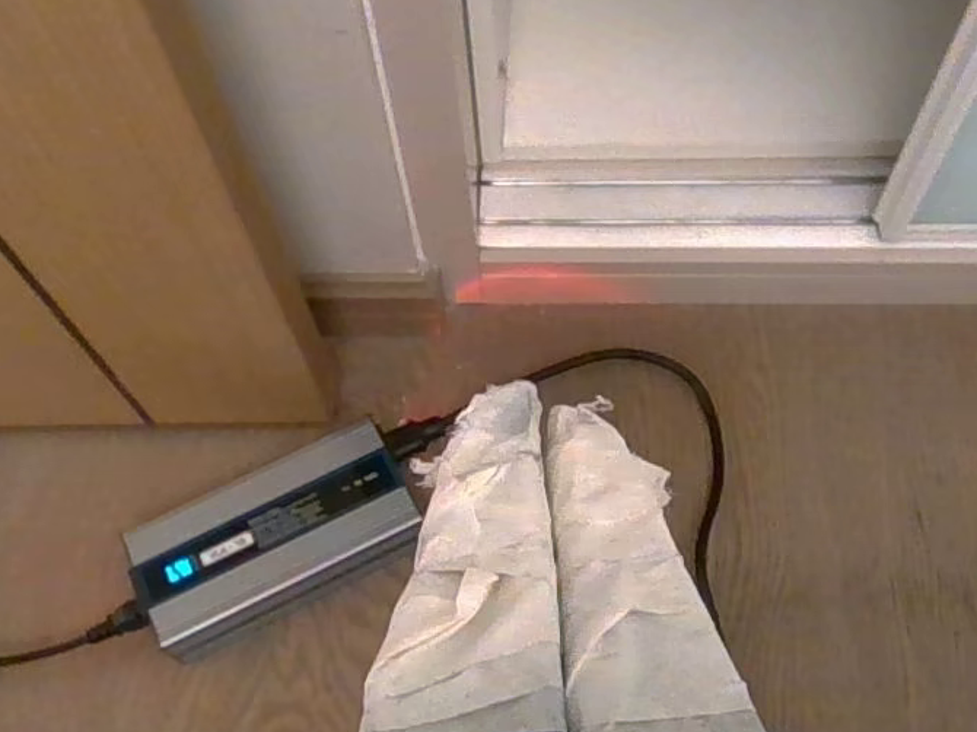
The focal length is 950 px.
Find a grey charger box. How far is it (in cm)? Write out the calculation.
Pixel: (314, 514)
Edges: (140, 605), (403, 477)
Size in pixels = √((403 - 140)² + (605 - 477)²) = 292 px
Real size ≈ 22.8 cm
Depth = focal length × real size / size in pixels = 950 × 22.8 / 292 = 74.2 cm
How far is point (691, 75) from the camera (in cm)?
86.4
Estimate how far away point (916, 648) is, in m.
0.71
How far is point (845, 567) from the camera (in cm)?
74.7
